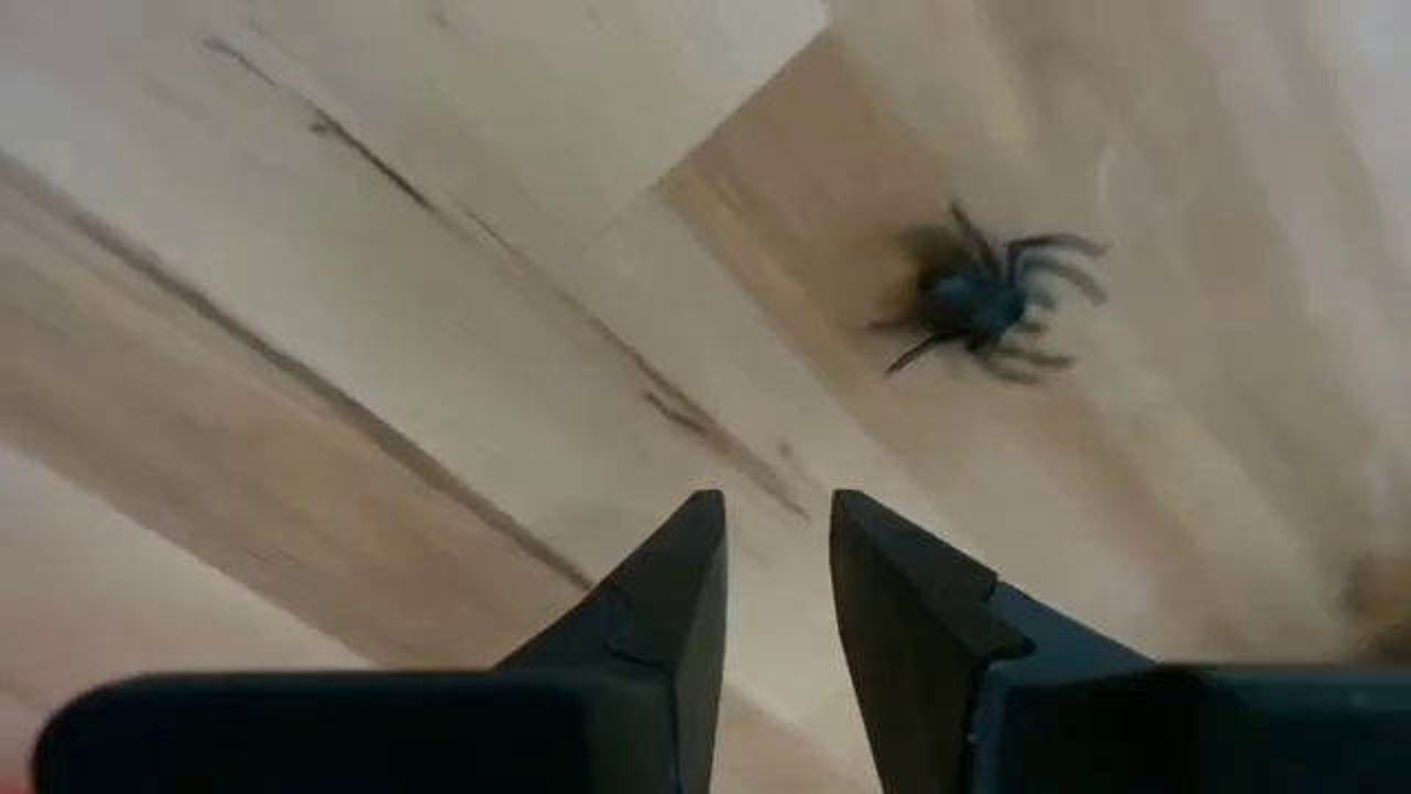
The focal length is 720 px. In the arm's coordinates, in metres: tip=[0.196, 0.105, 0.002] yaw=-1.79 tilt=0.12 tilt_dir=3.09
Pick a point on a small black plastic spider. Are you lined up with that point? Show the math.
Small black plastic spider: pixel (977, 290)
Going straight down, the gripper lands at: (778, 465)
Offset right in the image ≈ 0.030 m
Offset up in the image ≈ 0.031 m
Image right, in the arm's axes = (cos(yaw), sin(yaw)) = (cos(-1.79), sin(-1.79)) = (-0.217, -0.976)
Image up, in the arm's axes = (-sin(yaw), cos(yaw)) = (0.976, -0.217)
Move = offset right × image right + offset up × image up = 0.030 × (-0.217, -0.976) + 0.031 × (0.976, -0.217) = (0.024, -0.036) m
Target = tip + move = (0.196, 0.105) + (0.024, -0.036) = (0.220, 0.069) m
Distance to move = √(0.024² + (-0.036)²) = 0.043 m
Lined up (within 0.02 m)? 0.043 ≥ 0.02, so no
